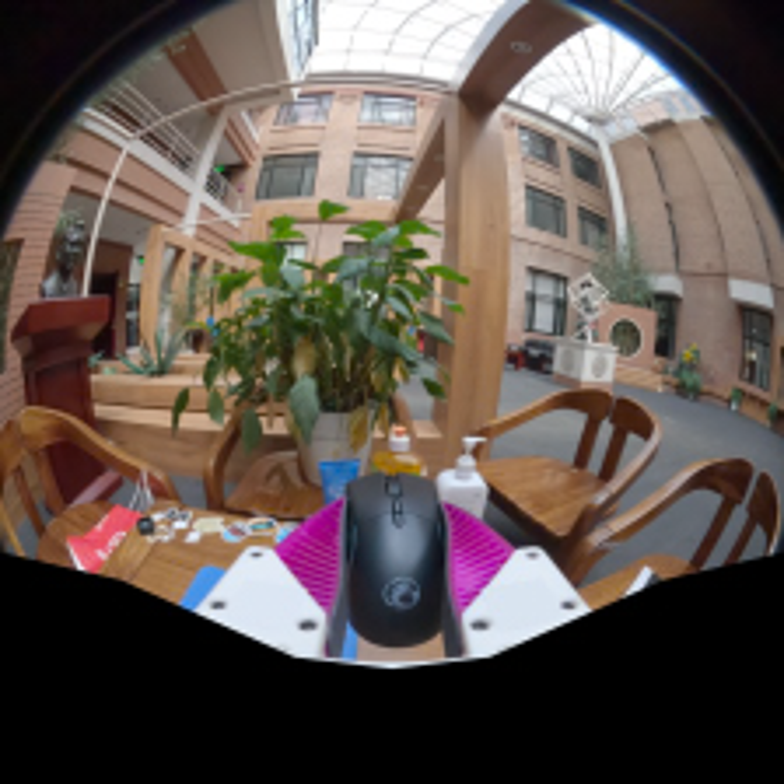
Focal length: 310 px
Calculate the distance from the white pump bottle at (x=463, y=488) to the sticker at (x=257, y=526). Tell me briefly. They're about 38.4 cm apart.
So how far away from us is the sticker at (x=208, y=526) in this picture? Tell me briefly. Somewhere near 46.1 cm.
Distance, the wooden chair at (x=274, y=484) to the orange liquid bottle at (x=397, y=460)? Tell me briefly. approx 65.1 cm
